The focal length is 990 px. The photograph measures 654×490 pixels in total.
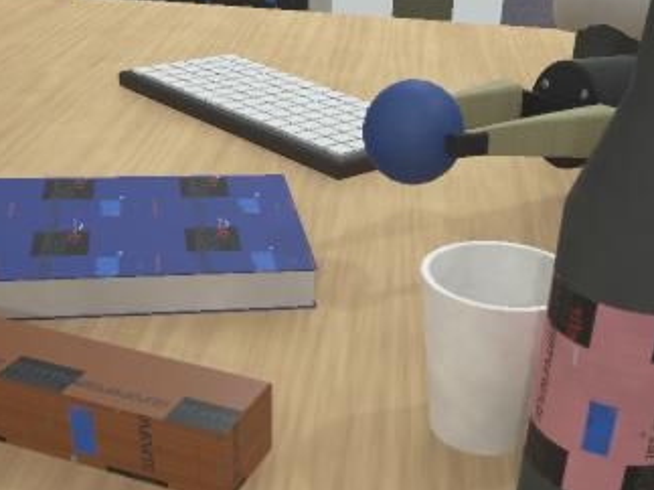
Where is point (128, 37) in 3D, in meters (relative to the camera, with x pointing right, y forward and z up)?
(-0.213, 1.126, 0.220)

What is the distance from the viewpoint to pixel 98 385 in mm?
407

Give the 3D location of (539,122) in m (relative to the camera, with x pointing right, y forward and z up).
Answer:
(0.117, 0.554, 0.066)

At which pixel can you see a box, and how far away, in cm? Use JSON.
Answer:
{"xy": [49, 391], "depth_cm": 40.4}

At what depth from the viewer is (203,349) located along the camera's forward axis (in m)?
0.508

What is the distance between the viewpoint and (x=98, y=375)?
414 millimetres

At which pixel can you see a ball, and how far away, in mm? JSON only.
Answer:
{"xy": [412, 130], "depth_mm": 533}

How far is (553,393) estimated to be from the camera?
0.338 metres

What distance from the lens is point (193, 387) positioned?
0.408 metres

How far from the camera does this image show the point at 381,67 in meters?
1.058

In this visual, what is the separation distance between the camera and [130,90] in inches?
36.90

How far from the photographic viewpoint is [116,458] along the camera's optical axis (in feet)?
1.326

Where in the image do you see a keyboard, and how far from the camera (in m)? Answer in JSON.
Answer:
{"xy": [264, 110], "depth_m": 0.839}
